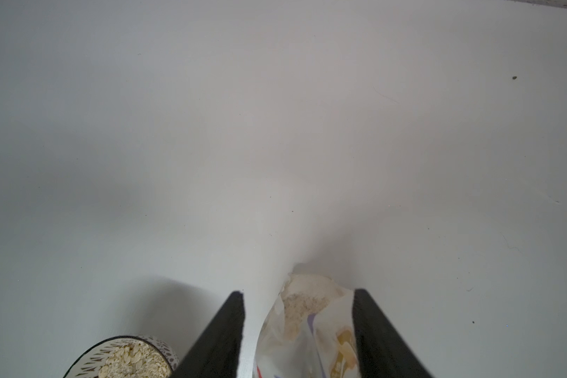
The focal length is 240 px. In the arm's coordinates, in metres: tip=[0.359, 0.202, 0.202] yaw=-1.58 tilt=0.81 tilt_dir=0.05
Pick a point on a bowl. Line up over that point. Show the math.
Bowl: pixel (83, 371)
Spot straight below the gripper: (310, 277)
Offset right in the image ≈ -0.209 m
Offset up in the image ≈ -0.078 m
Image right, in the arm's axes = (cos(yaw), sin(yaw)) = (cos(-1.58), sin(-1.58)) = (-0.009, -1.000)
Image up, in the arm's axes = (-sin(yaw), cos(yaw)) = (1.000, -0.009)
Move = offset right × image right + offset up × image up = -0.209 × (-0.009, -1.000) + (-0.078) × (1.000, -0.009) = (-0.076, 0.210) m
New position = tip + move = (0.359, 0.202) + (-0.076, 0.210) = (0.283, 0.412) m
Distance to move = √((-0.076)² + 0.210²) = 0.223 m
Lined up to begin with (within 0.02 m)? 0.223 ≥ 0.02, so no
